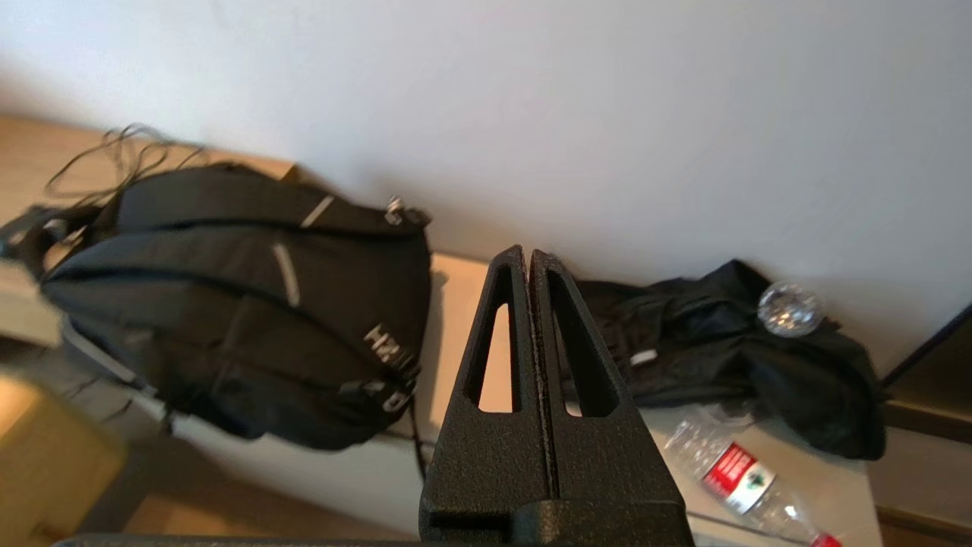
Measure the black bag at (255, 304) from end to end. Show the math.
True size ≈ 47.9 cm
Edge pixels: (17, 244), (419, 346)
Apparent size = √((419 - 17)² + (346 - 244)²) = 415 px
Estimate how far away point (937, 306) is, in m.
0.687
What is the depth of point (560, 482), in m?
0.073
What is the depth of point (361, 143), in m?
0.742
